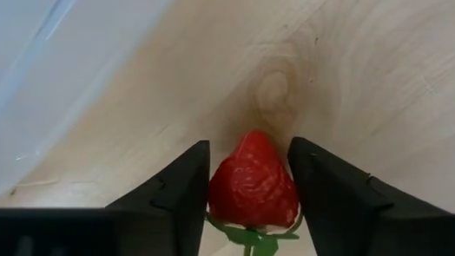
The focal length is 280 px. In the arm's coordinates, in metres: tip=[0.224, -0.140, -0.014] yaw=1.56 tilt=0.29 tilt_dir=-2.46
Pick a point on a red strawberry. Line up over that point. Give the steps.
Red strawberry: at (253, 182)
Where the gripper would land: (244, 151)
Error right in the picture ≈ 0.005 m
Error up in the picture ≈ -0.003 m
Picture right, in the arm's axes = (cos(yaw), sin(yaw)) = (cos(1.56), sin(1.56)) = (0.011, 1.000)
Picture up, in the arm's axes = (-sin(yaw), cos(yaw)) = (-1.000, 0.011)
Move = error right · picture right + error up · picture up = 0.005 · (0.011, 1.000) + (-0.003) · (-1.000, 0.011) = (0.003, 0.005) m
Target = tip + move = (0.224, -0.140) + (0.003, 0.005) = (0.227, -0.135) m
Length of the move = √(0.003² + 0.005²) = 0.006 m
Lined up before the move (within 0.02 m)? 0.006 < 0.02, so yes
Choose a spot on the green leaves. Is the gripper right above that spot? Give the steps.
Green leaves: at (255, 239)
Where the gripper would land: (244, 151)
Error right in the picture ≈ 0.006 m
Error up in the picture ≈ -0.023 m
Picture right, in the arm's axes = (cos(yaw), sin(yaw)) = (cos(1.56), sin(1.56)) = (0.011, 1.000)
Picture up, in the arm's axes = (-sin(yaw), cos(yaw)) = (-1.000, 0.011)
Move = error right · picture right + error up · picture up = 0.006 · (0.011, 1.000) + (-0.023) · (-1.000, 0.011) = (0.023, 0.006) m
Target = tip + move = (0.224, -0.140) + (0.023, 0.006) = (0.247, -0.134) m
Length of the move = √(0.023² + 0.006²) = 0.024 m
Lined up (within 0.02 m)? 0.024 ≥ 0.02, so no
